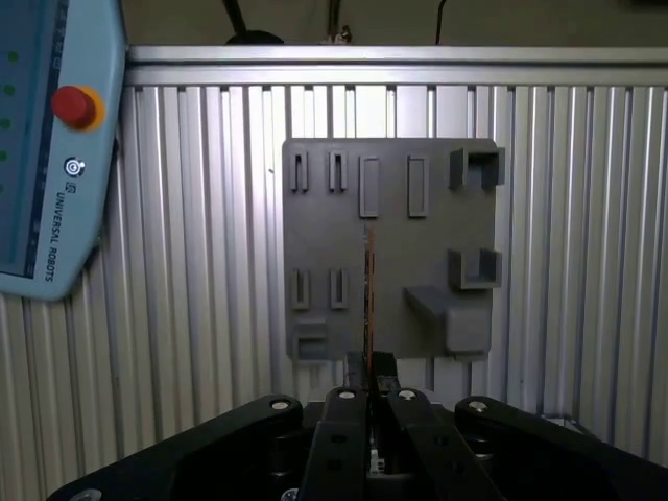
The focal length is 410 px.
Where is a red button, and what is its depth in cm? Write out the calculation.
Position in the image: (73, 104)
Edge pixels: (61, 119), (87, 93)
Apparent size = sqrt((87 - 61)^2 + (119 - 93)^2) = 37 px
True size: about 2.9 cm
Distance from the camera = focal length * true size / apparent size = 410 * 2.9 / 37 = 32.1 cm
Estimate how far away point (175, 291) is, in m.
0.401
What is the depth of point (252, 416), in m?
0.106
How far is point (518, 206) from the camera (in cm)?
41.0
